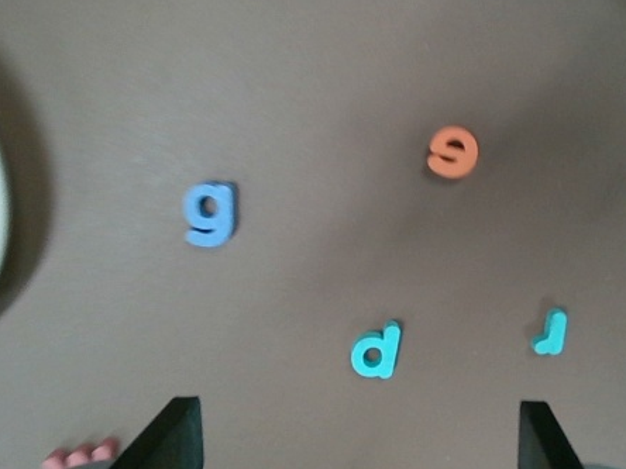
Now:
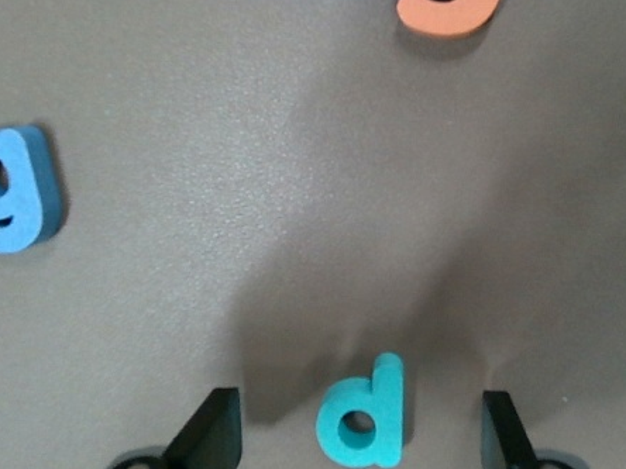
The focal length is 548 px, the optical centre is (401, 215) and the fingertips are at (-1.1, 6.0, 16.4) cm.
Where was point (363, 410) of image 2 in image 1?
[377, 347]
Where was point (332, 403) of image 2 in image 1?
[361, 343]
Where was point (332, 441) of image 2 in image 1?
[358, 362]
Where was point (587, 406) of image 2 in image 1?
[485, 357]
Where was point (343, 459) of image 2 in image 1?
[362, 372]
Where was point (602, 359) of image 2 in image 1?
[495, 335]
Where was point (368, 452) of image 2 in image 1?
[376, 370]
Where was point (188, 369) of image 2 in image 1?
[284, 316]
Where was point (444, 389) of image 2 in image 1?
[418, 341]
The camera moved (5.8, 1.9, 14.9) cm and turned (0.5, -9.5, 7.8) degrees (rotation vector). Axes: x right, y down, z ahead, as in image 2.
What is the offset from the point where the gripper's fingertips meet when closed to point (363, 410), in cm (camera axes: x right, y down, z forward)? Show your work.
Match in image 1: (377, 347)
Lens distortion: small
Without the rotation = (377, 347) rotated by (-0.5, 9.5, -7.8) degrees = (487, 349)
Shift in x = 487 - 363 = 124 px
Pixels from centre = 487 - 401 = 86 px
Depth = (focal length · move right - pixels from centre · move ahead) / shift = (548 · 5.8 - 86 · 14.9) / 124 = (3178.4 - 1281.4) / 124 = 1897 / 124 = 15.3 cm
Right of the camera = (x - centre x) · depth / focal length = (363 - 401) · 15.3 / 548 = -1.1 cm
Down from the camera = (y - centre y) · depth / focal length = (410 - 215) · 15.3 / 548 = 5.4 cm
Offset = (right, down, depth) - fingertips = (-1.1, 5.4, 15.3) - (-1.1, 6.0, 16.4) = (0.0, -0.6, -1.1) cm
Is that point where the fingertips would close? yes
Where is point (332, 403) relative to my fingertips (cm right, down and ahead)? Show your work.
Match in image 1: (361, 343)
Lens distortion: small
Without the rotation = (361, 343) rotated by (-0.5, 9.5, -7.8) degrees = (470, 347)
Shift in x = 470 - 332 = 138 px
Pixels from centre = 470 - 401 = 69 px
Depth = (focal length · move right - pixels from centre · move ahead) / shift = (548 · 5.8 - 69 · 14.9) / 138 = (3178.4 - 1028.1) / 138 = 2150.3 / 138 = 15.6 cm
Right of the camera = (x - centre x) · depth / focal length = (332 - 401) · 15.6 / 548 = -2.0 cm
Down from the camera = (y - centre y) · depth / focal length = (403 - 215) · 15.6 / 548 = 5.4 cm
Offset = (right, down, depth) - fingertips = (-2.0, 5.4, 15.6) - (-1.1, 6.0, 16.4) = (-0.9, -0.6, -0.8) cm
Is that point where the fingertips would close? yes
